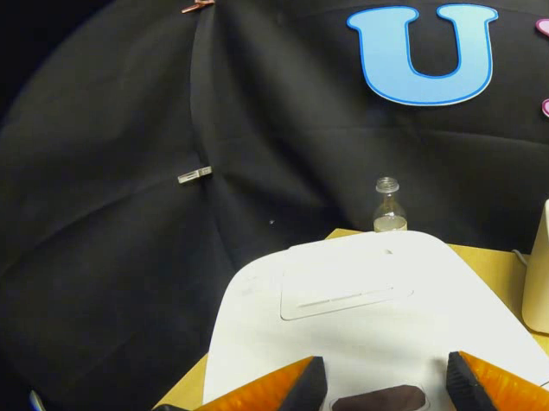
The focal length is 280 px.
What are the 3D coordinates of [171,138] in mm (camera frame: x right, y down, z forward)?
(-327, -231, 784)

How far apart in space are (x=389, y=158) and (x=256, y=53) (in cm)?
50.2

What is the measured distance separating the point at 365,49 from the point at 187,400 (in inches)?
32.75

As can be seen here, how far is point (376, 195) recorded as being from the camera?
0.64m

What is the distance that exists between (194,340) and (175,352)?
0.09 meters

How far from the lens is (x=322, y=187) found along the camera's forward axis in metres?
0.72

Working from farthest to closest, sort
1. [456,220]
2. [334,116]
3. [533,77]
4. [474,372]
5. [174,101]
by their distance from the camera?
1. [174,101]
2. [334,116]
3. [456,220]
4. [533,77]
5. [474,372]

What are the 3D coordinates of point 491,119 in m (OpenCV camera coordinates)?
(0.406, -0.224, 0.408)

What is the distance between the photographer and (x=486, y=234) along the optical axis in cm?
49.1

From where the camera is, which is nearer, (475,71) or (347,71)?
(475,71)

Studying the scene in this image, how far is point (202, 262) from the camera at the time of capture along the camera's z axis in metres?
0.88

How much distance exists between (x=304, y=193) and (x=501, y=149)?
1.695ft

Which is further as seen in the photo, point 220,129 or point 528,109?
point 220,129

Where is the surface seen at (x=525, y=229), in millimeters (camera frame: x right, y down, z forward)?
(544, 40, 423)

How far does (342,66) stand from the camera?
566 millimetres

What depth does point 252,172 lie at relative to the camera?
2.769ft

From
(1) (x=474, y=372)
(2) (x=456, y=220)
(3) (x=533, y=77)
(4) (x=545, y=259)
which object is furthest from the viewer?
(2) (x=456, y=220)

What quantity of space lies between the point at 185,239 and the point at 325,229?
436mm

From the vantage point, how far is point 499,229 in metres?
0.47

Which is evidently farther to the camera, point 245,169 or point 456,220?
point 245,169

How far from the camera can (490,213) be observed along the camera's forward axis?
471 mm

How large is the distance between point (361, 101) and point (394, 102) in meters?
0.08

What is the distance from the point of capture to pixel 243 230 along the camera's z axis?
91.6 centimetres
